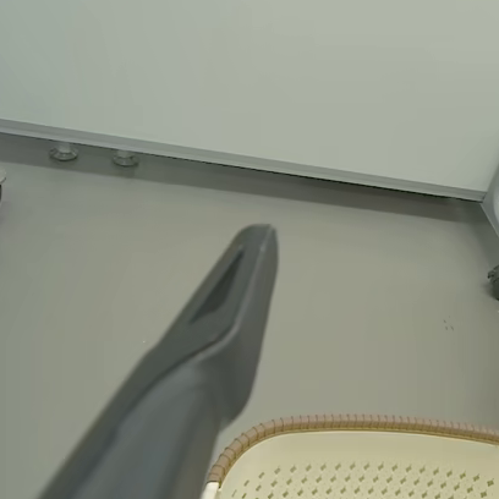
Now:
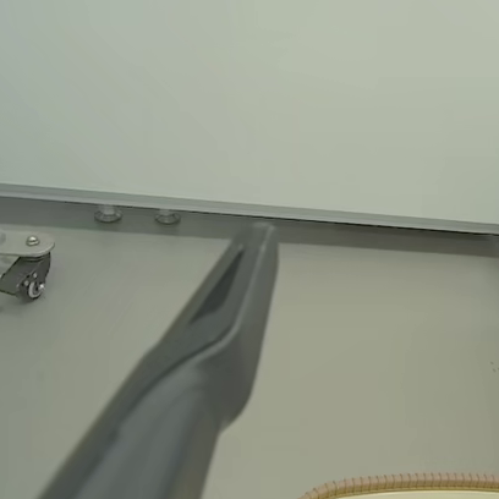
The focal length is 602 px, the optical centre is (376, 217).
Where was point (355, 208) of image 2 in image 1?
[319, 162]
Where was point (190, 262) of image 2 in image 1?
[148, 206]
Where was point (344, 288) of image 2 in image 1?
[303, 241]
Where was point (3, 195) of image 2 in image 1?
out of view
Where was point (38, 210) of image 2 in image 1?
out of view
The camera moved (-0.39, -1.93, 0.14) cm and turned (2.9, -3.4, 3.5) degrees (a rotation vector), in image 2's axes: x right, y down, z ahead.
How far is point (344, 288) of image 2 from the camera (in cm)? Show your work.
Same point in image 1: (303, 241)
Lens distortion: small
Without the rotation = (303, 241) rotated by (-2.9, 3.4, -3.5) degrees = (341, 275)
Disparity in y = 275 - 288 = -13 px
Pixels from centre = 275 - 217 = 58 px
Depth = (focal length * move down - pixels from centre * move ahead) / disparity = (602 * (-1.93) - 58 * 0.14) / (-13) = (-1161.86 - 8.12) / (-13) = -1169.98 / (-13) = 90.0 cm
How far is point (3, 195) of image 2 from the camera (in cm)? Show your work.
Same point in image 1: out of view, so can't triangulate
Depth by eye ≈ 81.9 cm
